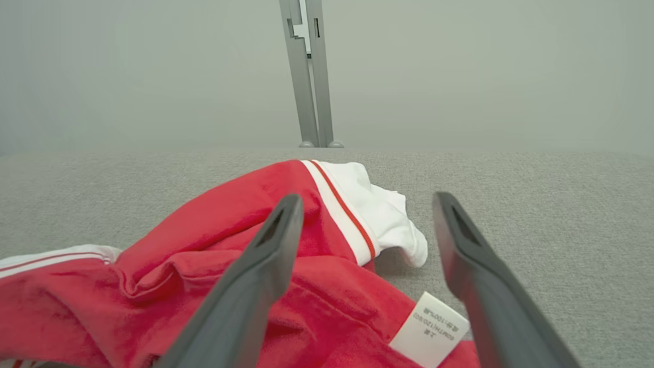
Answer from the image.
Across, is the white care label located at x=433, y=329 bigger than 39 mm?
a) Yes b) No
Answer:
b) No
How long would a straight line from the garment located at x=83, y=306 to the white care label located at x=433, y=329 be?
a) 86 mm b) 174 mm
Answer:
b) 174 mm
